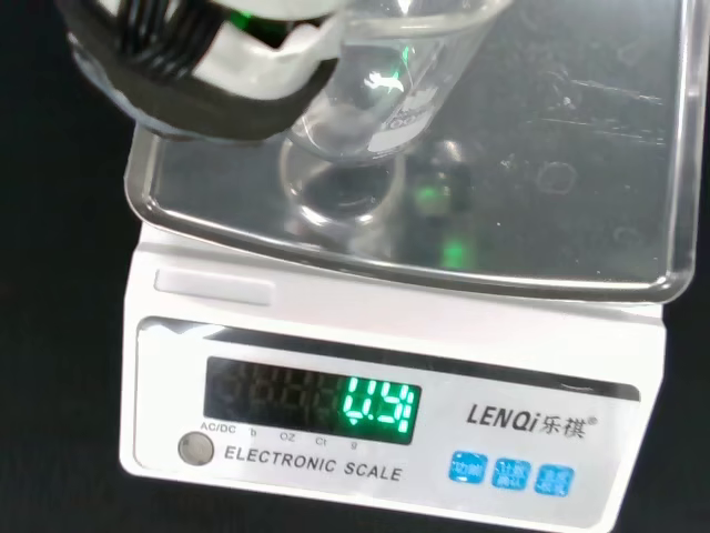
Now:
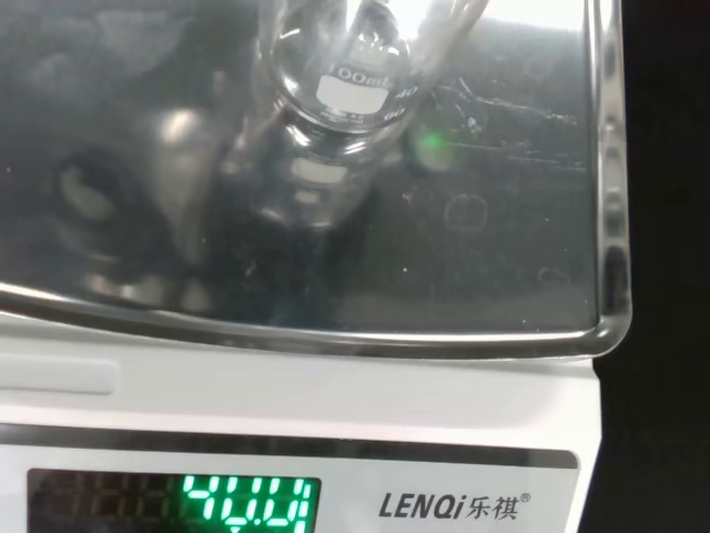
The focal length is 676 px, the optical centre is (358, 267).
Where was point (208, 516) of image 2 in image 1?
[333, 408]
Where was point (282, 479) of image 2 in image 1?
[391, 384]
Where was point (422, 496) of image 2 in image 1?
[502, 410]
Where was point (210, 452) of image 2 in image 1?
[337, 357]
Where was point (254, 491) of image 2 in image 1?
[369, 392]
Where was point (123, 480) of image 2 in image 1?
[274, 372]
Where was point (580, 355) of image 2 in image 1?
[644, 302]
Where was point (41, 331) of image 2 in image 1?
[220, 256]
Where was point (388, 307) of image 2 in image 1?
[483, 253]
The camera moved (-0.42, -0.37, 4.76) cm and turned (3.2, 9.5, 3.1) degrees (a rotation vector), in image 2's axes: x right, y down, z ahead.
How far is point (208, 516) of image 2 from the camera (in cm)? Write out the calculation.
Same point in image 1: (333, 408)
Lens distortion: small
Corrected for the turn = (333, 408) rotated by (-3.2, -9.5, -3.1) degrees = (227, 455)
Parallax in y = 455 − 516 = -61 px
Pixels from centre = 455 − 267 = 188 px
Depth = (focal length × move down − pixels from centre × move ahead) / parallax = (676 × (-0.37) − 188 × 4.76) / (-61) = (-250.12 − 894.88) / (-61) = -1145 / (-61) = 18.8 cm
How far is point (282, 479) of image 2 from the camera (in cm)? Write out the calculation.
Same point in image 1: (391, 384)
Lens distortion: small
Corrected for the turn = (391, 384) rotated by (-3.2, -9.5, -3.1) degrees = (286, 425)
Parallax in y = 425 − 479 = -54 px
Pixels from centre = 425 − 267 = 158 px
Depth = (focal length × move down − pixels from centre × move ahead) / parallax = (676 × (-0.37) − 158 × 4.76) / (-54) = (-250.12 − 752.08) / (-54) = -1002.2 / (-54) = 18.6 cm
